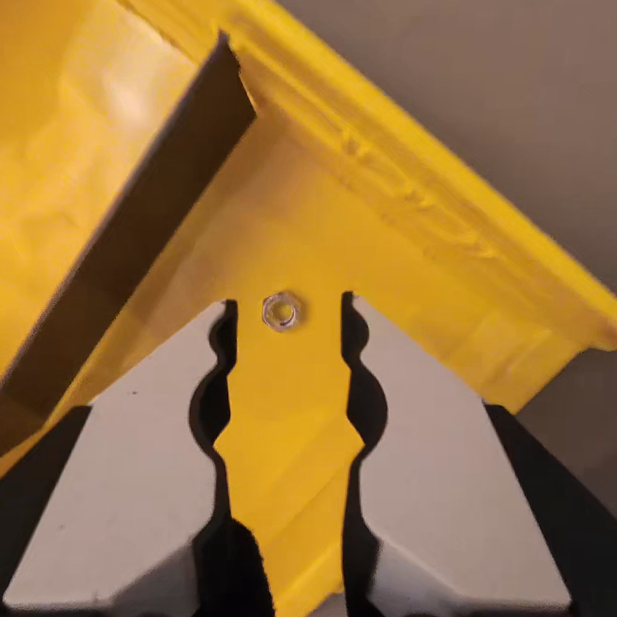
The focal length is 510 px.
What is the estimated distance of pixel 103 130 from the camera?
0.227 meters

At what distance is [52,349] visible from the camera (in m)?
0.185

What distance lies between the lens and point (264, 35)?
0.130m

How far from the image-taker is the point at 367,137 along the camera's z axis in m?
0.142

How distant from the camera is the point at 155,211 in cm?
18.7

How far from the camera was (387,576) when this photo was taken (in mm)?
66
